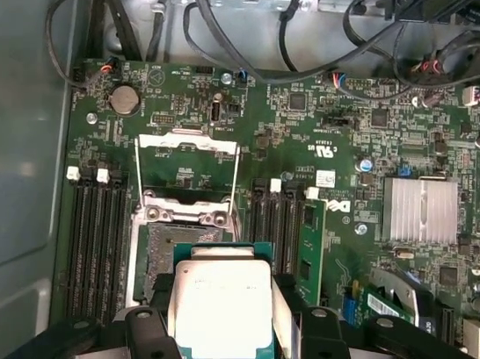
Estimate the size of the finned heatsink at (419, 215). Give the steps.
Real span ≈ 4.2 cm
Endpoints: (419, 242), (421, 179)
Span in the image = √((421 - 419)² + (242 - 179)²) = 63 px
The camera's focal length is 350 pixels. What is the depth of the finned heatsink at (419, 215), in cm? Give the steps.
Distance = focal length · real span / span in the image = 350 · 4.2 / 63 = 23.3 cm
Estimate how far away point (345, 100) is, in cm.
24.7
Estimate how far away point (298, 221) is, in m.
0.235
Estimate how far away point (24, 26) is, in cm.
19.0
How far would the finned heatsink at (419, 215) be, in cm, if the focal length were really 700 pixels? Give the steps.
Distance = focal length · real span / span in the image = 700 · 4.2 / 63 = 46.7 cm
